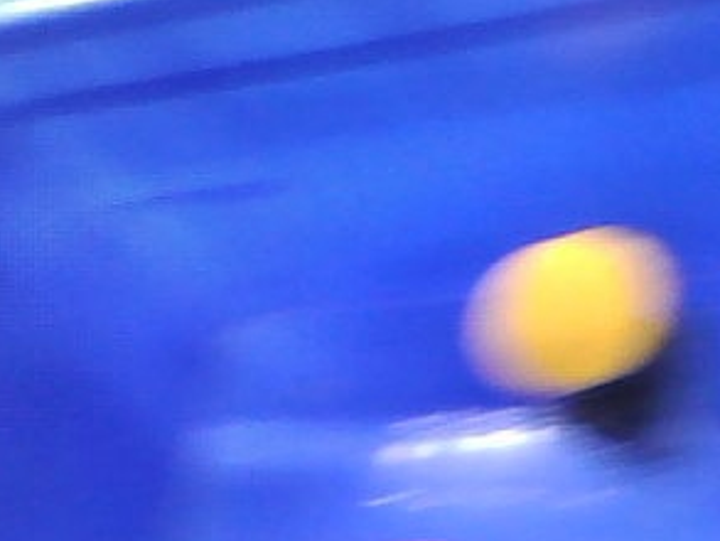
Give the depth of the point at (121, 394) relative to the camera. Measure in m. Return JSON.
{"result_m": 0.387}
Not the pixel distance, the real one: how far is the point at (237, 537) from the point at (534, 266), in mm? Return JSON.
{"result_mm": 152}
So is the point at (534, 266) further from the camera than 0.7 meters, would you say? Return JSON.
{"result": false}
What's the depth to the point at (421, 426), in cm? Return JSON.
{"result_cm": 37.7}
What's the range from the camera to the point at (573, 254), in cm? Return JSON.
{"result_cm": 28.8}
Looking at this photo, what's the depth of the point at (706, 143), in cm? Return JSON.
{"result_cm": 29.3}
